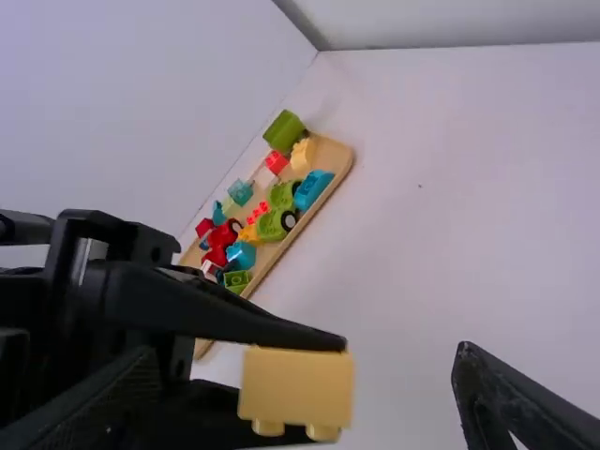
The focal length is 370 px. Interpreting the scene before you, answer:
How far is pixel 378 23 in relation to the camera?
58.9cm

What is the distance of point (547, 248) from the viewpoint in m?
0.258

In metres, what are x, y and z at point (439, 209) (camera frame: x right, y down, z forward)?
(0.130, -0.019, 0.346)

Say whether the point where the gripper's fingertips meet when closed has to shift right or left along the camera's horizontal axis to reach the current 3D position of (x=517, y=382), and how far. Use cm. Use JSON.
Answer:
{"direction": "right", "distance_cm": 3.9}

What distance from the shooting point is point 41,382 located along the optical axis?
116mm

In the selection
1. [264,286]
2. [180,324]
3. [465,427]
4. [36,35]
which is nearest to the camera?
[465,427]

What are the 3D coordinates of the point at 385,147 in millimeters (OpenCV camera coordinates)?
(105, -101, 456)

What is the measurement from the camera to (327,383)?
0.106 metres

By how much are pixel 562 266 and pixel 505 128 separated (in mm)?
151

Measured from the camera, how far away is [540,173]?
0.291 meters

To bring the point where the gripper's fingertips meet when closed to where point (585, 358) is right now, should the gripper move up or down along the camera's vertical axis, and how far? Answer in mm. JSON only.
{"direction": "down", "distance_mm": 40}

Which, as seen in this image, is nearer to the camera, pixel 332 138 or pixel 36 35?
pixel 332 138

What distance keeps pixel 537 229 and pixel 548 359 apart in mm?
95

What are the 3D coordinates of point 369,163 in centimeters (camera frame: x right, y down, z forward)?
(8.6, -8.2, 46.1)

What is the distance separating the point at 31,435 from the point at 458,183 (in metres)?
0.354

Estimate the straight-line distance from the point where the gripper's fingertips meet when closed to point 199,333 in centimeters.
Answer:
4.0

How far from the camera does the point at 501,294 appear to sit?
0.265m

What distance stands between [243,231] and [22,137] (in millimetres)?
444

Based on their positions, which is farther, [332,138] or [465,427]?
[332,138]

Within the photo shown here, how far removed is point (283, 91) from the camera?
2.633ft

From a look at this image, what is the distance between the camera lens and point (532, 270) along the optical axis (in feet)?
0.846

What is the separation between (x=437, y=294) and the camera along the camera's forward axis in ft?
0.989

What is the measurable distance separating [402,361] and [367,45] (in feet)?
1.923

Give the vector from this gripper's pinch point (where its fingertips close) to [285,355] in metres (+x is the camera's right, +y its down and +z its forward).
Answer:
(-0.005, 0.002, 0.012)

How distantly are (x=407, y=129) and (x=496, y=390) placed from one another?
1.357 feet

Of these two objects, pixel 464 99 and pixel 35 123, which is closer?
pixel 464 99

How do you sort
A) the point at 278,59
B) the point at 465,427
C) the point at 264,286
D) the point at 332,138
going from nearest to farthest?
the point at 465,427 → the point at 264,286 → the point at 332,138 → the point at 278,59
